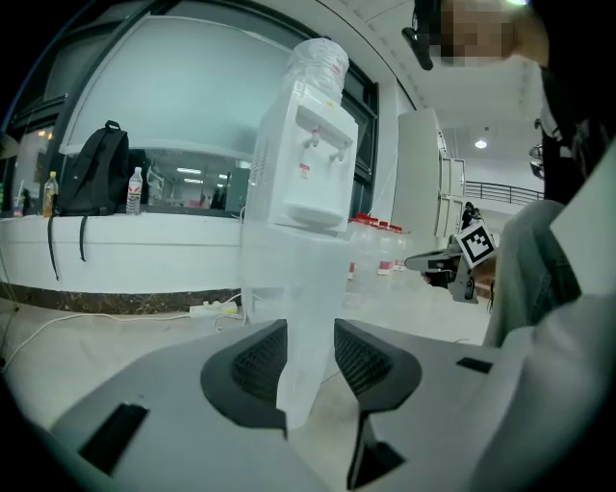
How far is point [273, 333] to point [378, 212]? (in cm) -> 160.0cm
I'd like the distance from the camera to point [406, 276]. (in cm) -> 116.6cm
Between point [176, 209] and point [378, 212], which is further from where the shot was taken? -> Point [378, 212]
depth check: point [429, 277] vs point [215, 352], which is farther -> Point [429, 277]
